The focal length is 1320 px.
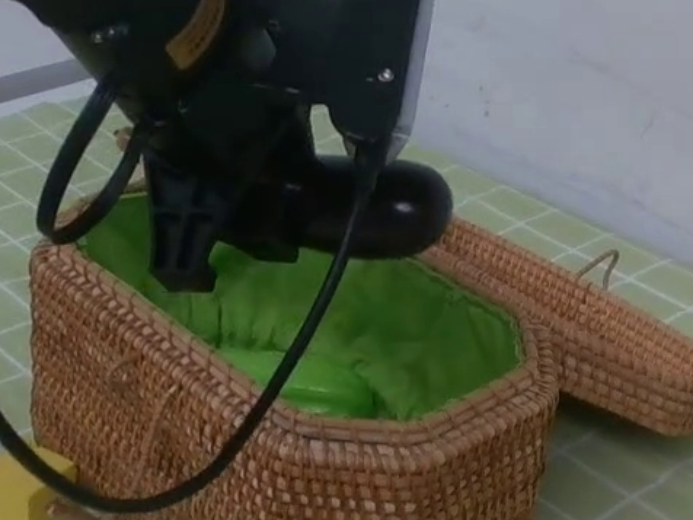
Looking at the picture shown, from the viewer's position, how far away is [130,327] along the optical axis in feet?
1.934

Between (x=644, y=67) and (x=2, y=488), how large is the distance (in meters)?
0.561

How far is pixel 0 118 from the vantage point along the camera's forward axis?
43.43 inches

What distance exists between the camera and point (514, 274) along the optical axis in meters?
0.866

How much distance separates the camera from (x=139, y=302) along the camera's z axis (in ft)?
1.981

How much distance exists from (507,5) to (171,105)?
0.614 metres

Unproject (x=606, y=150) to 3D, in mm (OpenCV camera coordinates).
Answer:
(192, -81, 1004)

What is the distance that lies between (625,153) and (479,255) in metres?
0.179

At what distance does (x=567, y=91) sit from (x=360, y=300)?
373 millimetres

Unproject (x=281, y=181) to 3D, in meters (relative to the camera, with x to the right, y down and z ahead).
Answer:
(-0.026, -0.031, 0.521)

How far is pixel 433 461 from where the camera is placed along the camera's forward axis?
0.537 m

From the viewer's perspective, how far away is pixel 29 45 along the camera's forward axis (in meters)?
1.225

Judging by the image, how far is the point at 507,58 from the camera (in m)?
1.044

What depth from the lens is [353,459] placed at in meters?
0.528

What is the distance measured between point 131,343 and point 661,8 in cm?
51.5

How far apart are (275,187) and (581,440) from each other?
315 millimetres

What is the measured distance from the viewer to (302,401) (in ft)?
2.220

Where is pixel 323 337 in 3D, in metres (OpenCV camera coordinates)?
(-0.012, 0.042, 0.721)

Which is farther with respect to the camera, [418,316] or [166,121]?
[418,316]
